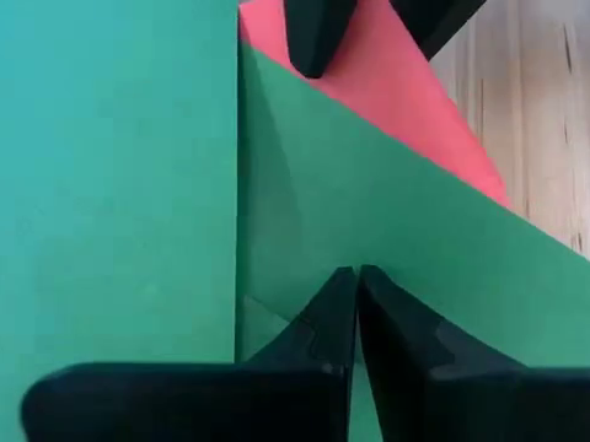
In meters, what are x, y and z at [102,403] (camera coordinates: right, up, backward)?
(-0.017, -0.016, -0.036)

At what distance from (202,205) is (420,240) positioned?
6.1 cm

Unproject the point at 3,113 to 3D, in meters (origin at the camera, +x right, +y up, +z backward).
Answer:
(-0.081, 0.030, -0.114)

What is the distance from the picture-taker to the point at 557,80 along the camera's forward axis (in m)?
0.127

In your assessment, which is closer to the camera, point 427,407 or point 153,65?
point 427,407

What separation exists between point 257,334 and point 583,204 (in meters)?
0.104

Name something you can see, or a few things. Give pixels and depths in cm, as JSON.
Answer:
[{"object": "green paper", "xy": [310, 246], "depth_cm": 11.0}]

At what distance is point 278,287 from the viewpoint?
0.108 metres

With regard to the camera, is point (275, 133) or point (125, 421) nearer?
point (125, 421)

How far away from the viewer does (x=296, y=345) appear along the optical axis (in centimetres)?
6.5

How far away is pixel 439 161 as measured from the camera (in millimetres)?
111

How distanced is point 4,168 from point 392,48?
0.360ft

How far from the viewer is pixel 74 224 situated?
10.9cm

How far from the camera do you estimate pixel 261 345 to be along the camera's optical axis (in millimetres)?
105

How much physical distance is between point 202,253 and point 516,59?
0.389 ft

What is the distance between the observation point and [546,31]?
132mm

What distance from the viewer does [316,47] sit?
99 mm

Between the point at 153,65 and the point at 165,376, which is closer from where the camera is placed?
the point at 165,376
